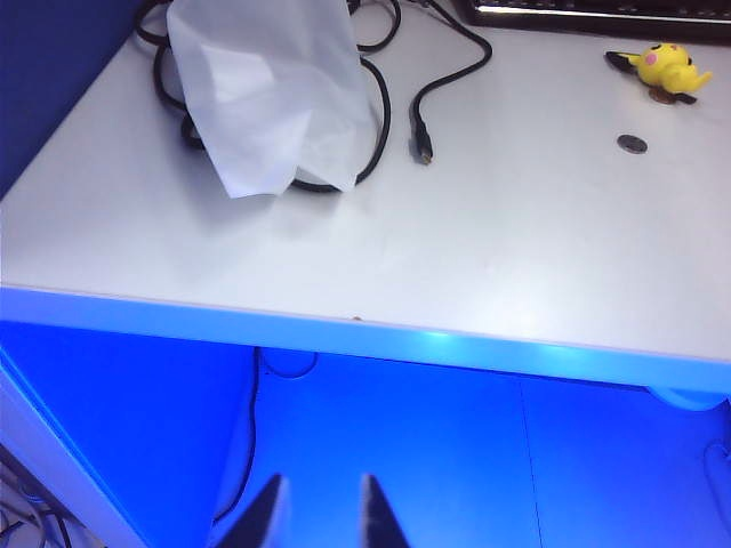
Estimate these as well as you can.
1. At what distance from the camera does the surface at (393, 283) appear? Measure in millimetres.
239 millimetres.
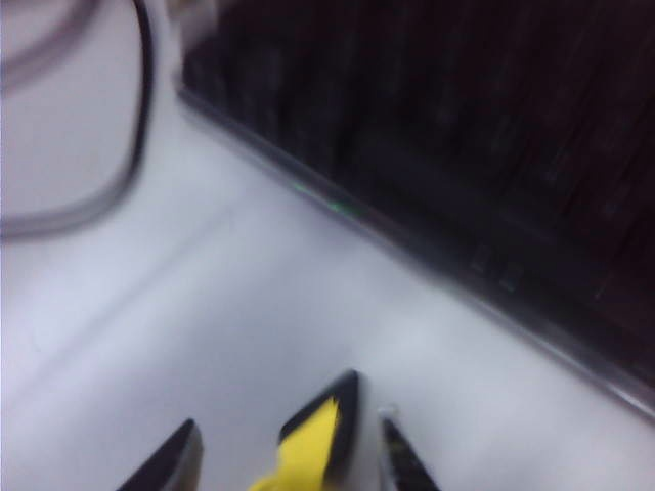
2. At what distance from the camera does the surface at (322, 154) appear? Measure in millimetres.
153 millimetres.
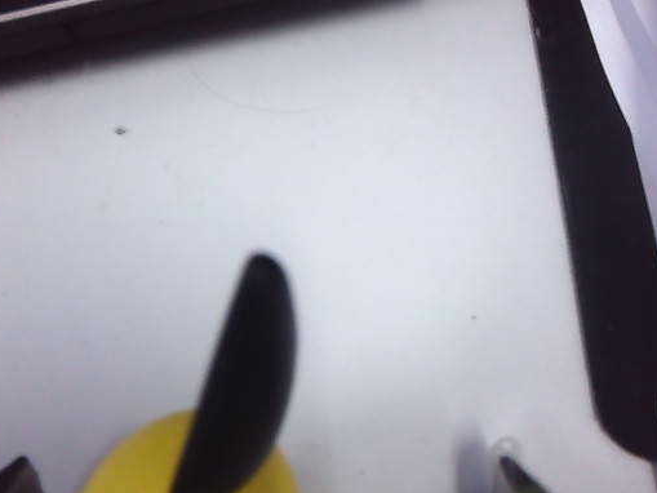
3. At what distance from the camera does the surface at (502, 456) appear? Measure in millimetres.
111 millimetres.
